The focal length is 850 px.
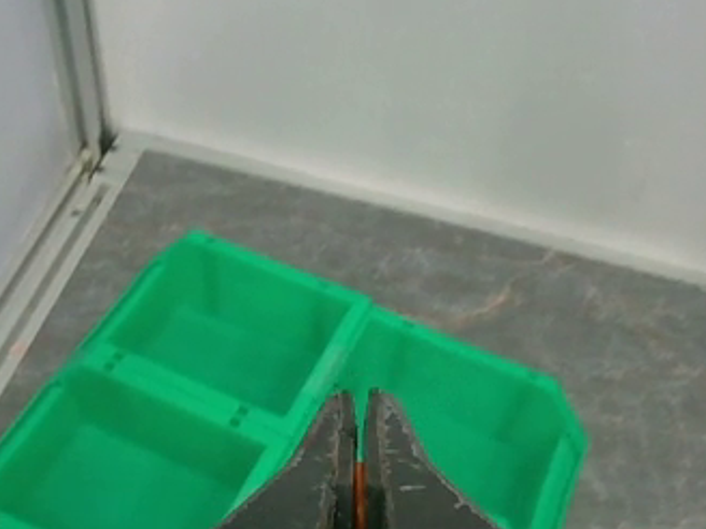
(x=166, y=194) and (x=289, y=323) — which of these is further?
(x=166, y=194)

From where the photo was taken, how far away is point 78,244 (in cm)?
69.4

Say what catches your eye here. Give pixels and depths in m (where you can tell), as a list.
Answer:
- orange strand (358, 491)
- bin (134, 478): 0.554 m

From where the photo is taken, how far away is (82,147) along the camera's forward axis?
0.792 m

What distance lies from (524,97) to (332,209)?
0.189m

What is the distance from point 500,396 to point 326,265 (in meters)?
0.201

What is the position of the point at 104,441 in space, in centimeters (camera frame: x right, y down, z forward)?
(-16.8, 12.0, 56.9)

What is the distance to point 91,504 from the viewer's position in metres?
0.539

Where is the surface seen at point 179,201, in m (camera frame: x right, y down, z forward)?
(-0.148, -0.054, 0.732)

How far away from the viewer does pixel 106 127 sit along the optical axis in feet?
2.616

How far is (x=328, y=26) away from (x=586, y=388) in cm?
34.8

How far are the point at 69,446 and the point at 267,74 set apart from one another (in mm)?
344

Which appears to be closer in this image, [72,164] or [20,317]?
[20,317]

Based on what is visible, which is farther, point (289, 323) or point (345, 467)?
point (289, 323)

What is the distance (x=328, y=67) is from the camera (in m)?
0.703

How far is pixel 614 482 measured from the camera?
0.595 meters

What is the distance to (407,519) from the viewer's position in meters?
0.091

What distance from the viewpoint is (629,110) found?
0.665 meters
